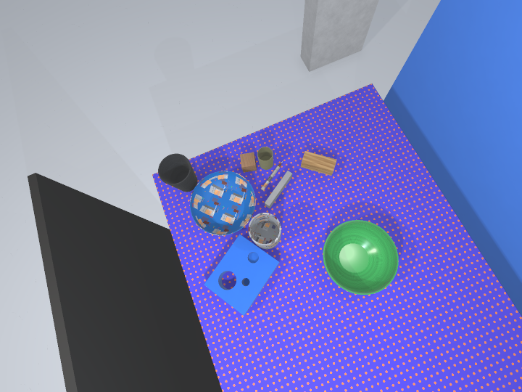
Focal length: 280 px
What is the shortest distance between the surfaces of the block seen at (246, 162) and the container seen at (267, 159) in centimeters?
0.9

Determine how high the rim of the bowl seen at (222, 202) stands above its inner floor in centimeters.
4.6

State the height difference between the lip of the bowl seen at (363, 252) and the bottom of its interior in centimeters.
6.3

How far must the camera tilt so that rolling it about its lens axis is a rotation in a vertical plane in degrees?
74

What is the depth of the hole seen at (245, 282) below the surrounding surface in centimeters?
3.9

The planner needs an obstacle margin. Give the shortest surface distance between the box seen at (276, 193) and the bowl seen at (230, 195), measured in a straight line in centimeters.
2.6

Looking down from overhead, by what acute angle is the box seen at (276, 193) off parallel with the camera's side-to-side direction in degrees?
55

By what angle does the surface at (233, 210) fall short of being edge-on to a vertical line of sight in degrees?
90

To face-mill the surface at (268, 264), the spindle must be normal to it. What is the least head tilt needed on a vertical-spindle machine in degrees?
0

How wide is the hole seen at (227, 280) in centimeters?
4.6

